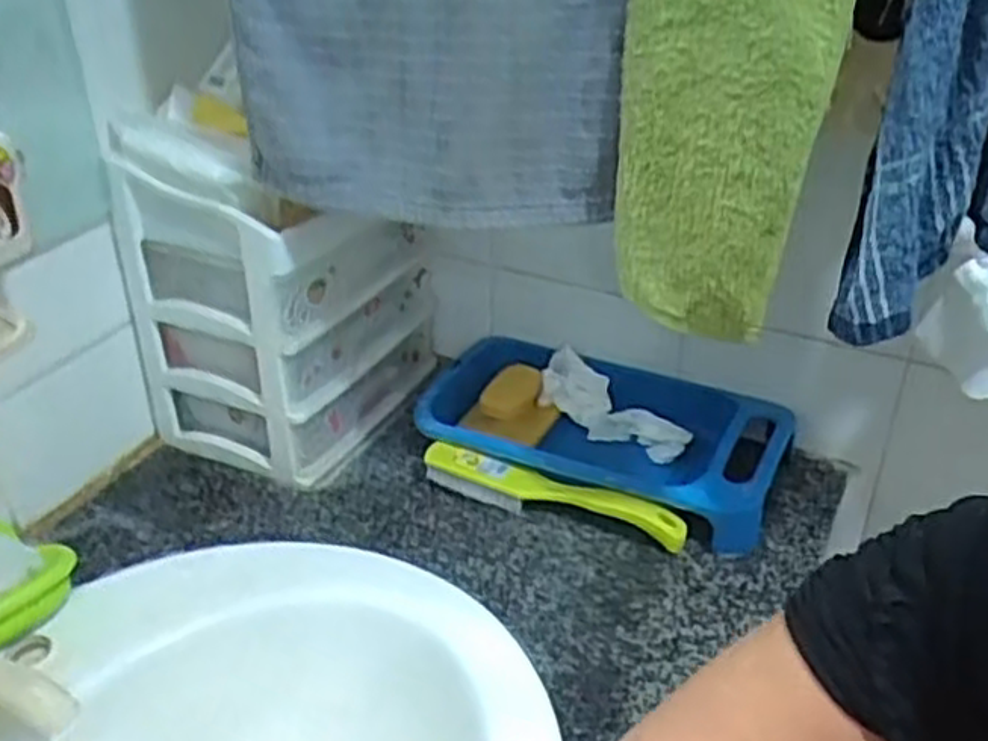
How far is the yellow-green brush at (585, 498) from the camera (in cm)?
82.6
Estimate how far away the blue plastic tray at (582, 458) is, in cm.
89.4
